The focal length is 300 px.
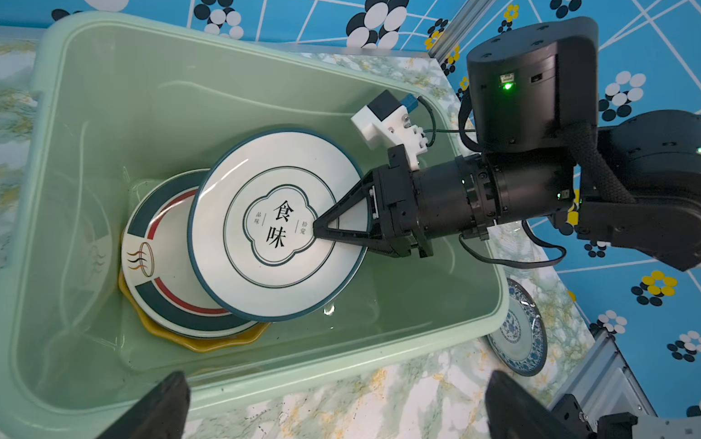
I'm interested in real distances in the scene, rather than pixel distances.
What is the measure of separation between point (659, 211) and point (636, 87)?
579 mm

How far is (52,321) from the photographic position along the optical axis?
0.515 feet

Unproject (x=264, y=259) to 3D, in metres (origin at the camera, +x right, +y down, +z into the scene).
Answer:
(-0.084, 0.036, 0.292)

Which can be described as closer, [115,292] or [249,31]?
[115,292]

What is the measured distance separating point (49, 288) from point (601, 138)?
34.9 centimetres

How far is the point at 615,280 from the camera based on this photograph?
0.665 m

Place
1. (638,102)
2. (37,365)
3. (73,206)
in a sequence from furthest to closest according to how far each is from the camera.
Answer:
(638,102) > (73,206) > (37,365)

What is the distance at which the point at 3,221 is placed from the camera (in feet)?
0.912

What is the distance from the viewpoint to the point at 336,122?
1.179 feet

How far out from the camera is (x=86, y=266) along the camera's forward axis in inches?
8.04

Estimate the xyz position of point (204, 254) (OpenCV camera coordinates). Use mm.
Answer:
(-131, 29, 265)

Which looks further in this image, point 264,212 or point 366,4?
point 366,4

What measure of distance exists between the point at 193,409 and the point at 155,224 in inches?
8.77

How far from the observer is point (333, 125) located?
364 mm

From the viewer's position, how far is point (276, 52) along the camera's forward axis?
0.271 meters

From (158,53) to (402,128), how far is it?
0.215 m

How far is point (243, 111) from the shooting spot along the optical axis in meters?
0.306

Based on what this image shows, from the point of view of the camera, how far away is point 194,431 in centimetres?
29.6

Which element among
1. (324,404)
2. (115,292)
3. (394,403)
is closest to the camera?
(115,292)

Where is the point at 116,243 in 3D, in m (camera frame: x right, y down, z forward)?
(-0.224, 0.021, 0.277)

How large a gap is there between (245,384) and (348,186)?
20.4 centimetres

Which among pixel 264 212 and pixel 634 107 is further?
pixel 634 107

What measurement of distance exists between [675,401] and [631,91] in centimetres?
56.8
